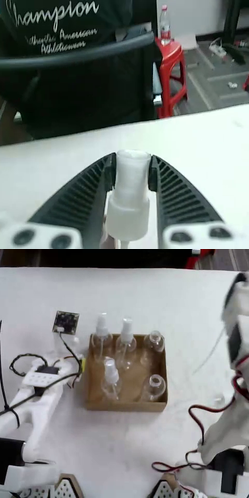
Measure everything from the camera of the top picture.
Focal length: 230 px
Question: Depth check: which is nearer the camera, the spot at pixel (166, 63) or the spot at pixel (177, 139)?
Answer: The spot at pixel (177, 139).

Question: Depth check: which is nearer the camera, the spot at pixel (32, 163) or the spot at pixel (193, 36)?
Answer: The spot at pixel (32, 163).

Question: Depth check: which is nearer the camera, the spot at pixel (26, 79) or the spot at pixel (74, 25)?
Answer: The spot at pixel (26, 79).

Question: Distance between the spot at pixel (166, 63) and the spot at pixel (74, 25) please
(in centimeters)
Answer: 72.4 centimeters.

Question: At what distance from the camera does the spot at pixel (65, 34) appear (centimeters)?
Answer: 70.9 centimeters.

